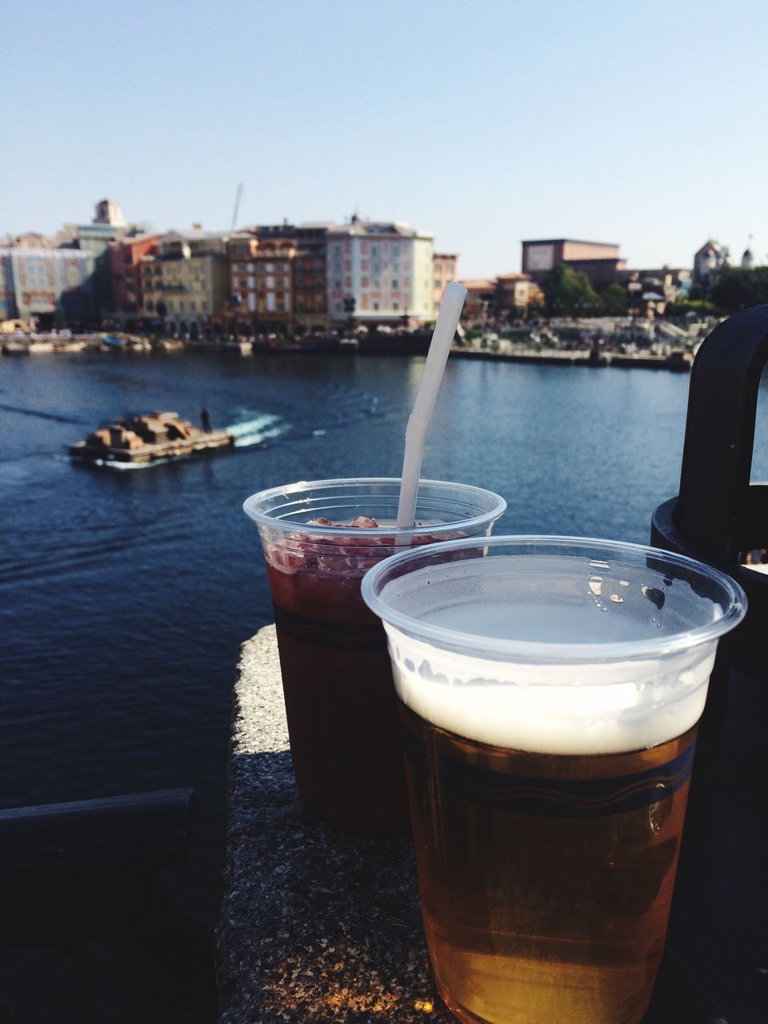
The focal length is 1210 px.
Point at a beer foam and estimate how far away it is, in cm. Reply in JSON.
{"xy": [560, 658], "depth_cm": 30.2}
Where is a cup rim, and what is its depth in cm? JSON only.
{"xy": [557, 648], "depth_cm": 30.0}
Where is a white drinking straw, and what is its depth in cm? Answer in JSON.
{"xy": [428, 398], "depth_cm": 38.0}
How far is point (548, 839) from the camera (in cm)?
32.1
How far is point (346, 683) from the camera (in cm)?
42.0
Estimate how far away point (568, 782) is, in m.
0.32
